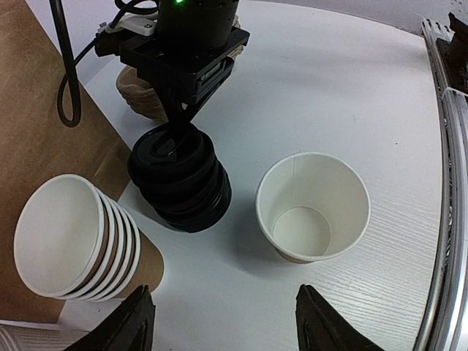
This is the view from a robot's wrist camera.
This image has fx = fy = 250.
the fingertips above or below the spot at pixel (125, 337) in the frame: Above.
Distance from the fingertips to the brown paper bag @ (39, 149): 21 centimetres.
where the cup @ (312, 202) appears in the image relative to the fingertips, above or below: Above.
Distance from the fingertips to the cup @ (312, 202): 19 centimetres.
